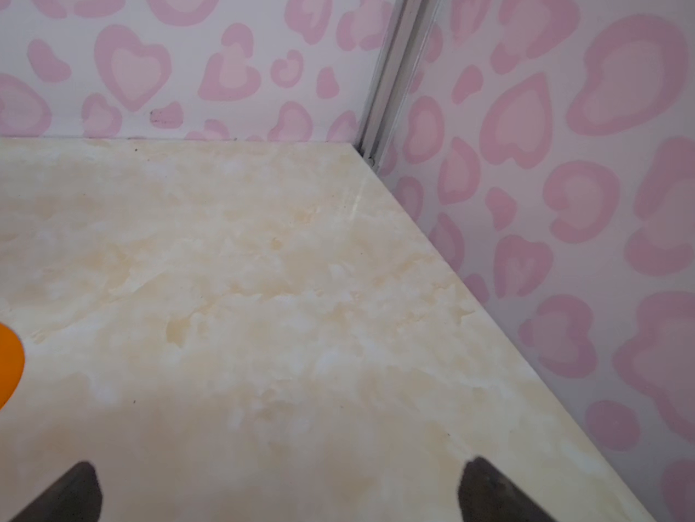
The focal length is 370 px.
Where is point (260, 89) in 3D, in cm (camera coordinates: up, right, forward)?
(18.8, -10.4, 42.5)

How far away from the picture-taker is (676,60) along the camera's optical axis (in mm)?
280

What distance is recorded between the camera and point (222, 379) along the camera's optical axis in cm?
20.6

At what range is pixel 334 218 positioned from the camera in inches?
14.06

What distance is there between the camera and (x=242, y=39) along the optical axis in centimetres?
38.5

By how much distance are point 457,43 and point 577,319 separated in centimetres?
27.7

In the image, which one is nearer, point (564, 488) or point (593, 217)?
point (564, 488)

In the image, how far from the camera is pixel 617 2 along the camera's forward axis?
0.30 m

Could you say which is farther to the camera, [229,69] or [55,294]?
[229,69]

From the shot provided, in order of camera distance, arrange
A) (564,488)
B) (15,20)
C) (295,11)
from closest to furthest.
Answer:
(564,488), (15,20), (295,11)

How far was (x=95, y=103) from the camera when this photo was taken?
0.35 meters

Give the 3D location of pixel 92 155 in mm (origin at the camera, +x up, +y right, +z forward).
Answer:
(96, -245, 318)

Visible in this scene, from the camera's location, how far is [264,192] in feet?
1.16

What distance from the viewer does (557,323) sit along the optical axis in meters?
0.35

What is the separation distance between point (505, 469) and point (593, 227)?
0.19m

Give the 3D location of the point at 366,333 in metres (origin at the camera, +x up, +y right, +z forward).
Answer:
(-0.048, 0.011, 0.267)

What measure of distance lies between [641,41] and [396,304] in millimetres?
230

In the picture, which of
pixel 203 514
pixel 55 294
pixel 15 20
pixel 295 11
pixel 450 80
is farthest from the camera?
pixel 450 80

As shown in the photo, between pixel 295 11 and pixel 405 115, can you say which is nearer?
pixel 295 11

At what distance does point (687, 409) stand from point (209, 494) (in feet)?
1.00

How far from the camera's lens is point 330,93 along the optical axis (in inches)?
18.48

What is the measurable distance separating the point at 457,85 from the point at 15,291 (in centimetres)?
43.4

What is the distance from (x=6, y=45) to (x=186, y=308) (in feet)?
1.00
